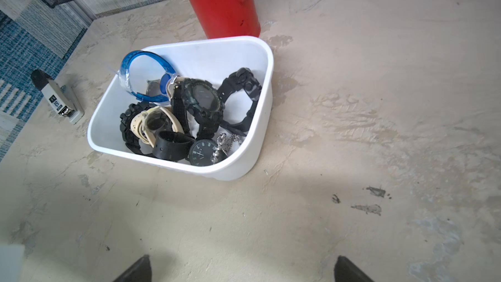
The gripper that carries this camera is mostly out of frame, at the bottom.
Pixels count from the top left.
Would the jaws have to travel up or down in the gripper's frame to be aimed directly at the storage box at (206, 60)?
up
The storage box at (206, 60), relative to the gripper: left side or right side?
left
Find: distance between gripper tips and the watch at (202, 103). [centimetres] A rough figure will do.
18
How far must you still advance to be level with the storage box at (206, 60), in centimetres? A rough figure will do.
24
